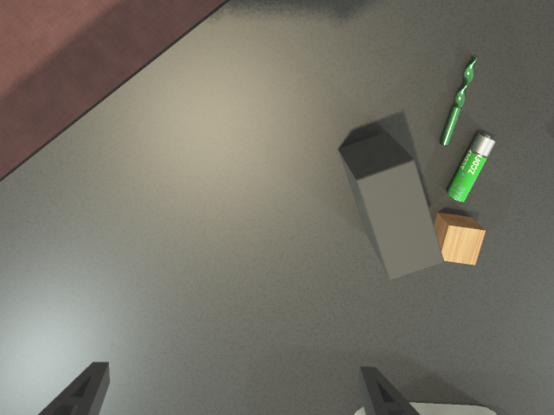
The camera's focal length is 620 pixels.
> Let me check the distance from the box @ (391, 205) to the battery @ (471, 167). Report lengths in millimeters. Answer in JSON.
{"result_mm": 97}
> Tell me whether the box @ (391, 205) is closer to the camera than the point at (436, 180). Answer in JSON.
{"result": true}
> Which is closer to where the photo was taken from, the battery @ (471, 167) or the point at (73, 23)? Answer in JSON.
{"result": "battery @ (471, 167)"}
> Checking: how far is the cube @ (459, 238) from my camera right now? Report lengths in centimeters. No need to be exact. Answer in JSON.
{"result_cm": 46}
